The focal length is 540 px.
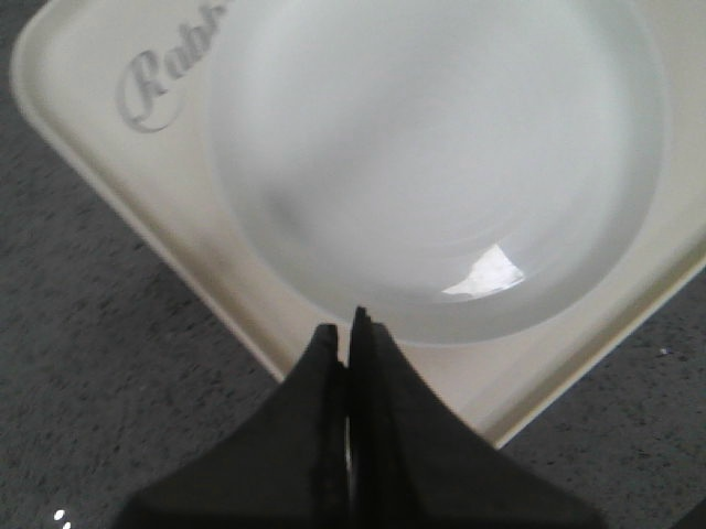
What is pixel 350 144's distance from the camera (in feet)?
0.776

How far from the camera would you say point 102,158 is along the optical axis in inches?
9.52

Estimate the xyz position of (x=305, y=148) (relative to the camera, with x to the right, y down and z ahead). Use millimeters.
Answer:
(-22, -40, 237)

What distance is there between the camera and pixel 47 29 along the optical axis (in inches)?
9.43

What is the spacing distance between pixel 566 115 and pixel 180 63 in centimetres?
17.0

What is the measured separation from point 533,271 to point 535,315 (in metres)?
0.019

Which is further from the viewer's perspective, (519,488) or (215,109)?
(215,109)

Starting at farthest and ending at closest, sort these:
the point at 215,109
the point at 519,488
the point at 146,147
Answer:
the point at 146,147 > the point at 215,109 > the point at 519,488

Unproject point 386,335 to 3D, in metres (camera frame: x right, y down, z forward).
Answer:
(0.007, 0.020, 0.113)

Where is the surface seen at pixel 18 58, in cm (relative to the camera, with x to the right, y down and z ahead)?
(-14.5, -7.9, 23.6)

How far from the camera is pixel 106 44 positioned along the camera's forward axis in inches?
9.63

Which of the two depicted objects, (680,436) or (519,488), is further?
(680,436)

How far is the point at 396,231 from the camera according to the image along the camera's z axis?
234mm

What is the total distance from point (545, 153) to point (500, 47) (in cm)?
5.0

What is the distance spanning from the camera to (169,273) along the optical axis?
24.3cm

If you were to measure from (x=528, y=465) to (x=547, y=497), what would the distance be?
0.624ft

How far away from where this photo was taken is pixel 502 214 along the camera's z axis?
0.761 feet

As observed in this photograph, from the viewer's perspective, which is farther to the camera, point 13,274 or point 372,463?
point 13,274

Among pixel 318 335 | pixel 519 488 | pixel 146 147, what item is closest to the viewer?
pixel 519 488

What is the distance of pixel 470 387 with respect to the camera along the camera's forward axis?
232 mm

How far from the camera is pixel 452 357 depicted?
23.3cm

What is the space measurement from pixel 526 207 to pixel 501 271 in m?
0.030

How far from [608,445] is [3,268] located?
0.902 ft
